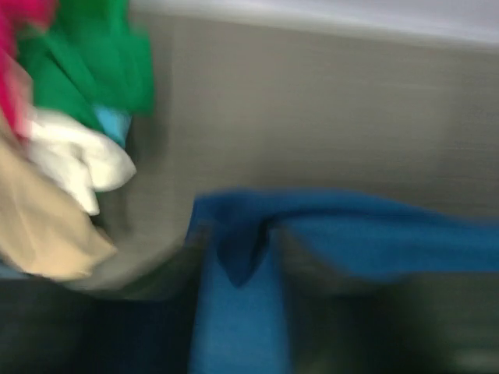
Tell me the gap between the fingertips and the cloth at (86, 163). I'd put it at 0.207 m.
